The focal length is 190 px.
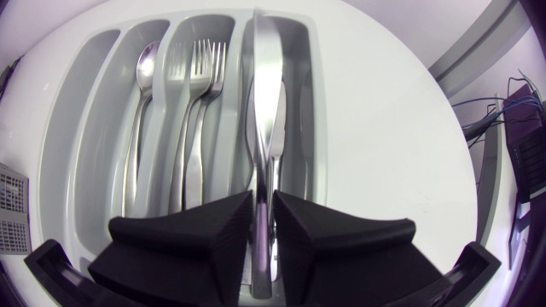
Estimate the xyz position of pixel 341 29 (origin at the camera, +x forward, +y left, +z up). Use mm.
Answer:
(236, -114, 170)

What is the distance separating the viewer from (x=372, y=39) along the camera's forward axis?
23.7 centimetres

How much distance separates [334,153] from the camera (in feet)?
0.577

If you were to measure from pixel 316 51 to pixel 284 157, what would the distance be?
0.302 feet

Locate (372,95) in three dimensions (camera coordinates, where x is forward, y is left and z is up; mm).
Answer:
(201, -128, 57)

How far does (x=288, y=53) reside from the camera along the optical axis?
0.181 meters

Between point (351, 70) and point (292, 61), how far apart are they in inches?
3.27

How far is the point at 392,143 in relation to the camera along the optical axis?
0.184 meters

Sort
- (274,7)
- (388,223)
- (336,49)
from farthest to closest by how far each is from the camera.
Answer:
(274,7) > (336,49) > (388,223)

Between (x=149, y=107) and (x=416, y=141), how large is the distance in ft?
1.016

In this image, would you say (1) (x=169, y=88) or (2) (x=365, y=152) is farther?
(2) (x=365, y=152)

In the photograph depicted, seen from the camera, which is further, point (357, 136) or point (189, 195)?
point (357, 136)

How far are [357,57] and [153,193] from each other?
276mm

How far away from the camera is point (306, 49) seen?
147 mm

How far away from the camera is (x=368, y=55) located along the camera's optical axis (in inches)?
8.79

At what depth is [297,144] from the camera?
0.157 m

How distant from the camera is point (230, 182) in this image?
13.7 cm

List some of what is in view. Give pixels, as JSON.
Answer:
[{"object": "knife", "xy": [262, 101]}]
